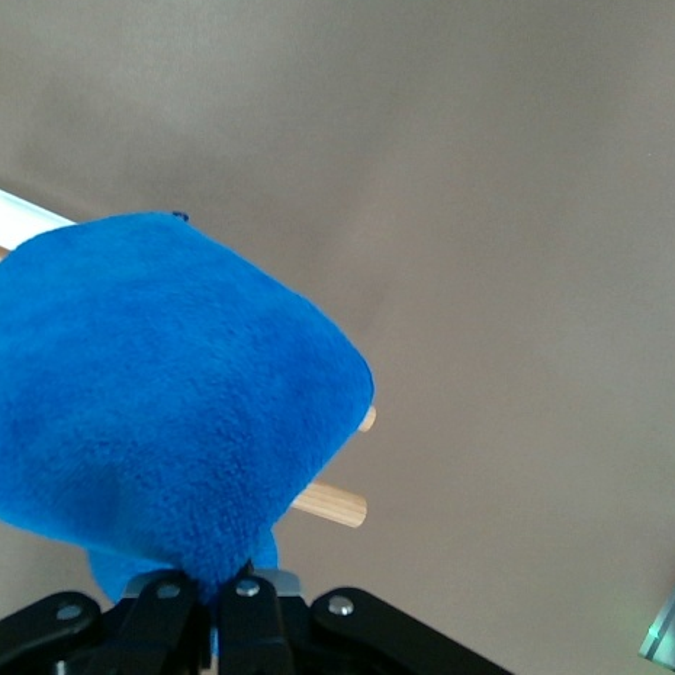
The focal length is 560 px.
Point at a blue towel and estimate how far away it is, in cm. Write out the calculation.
Location: (161, 395)
Opposite edges: (53, 537), (237, 255)
Size in the image = √((237 - 53)² + (537 - 255)²) = 337 px
Actual size ≈ 10.2 cm
Depth = focal length · actual size / size in the image = 560 · 10.2 / 337 = 16.9 cm
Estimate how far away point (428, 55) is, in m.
0.372
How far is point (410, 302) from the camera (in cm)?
39.4
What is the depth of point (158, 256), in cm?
18.9
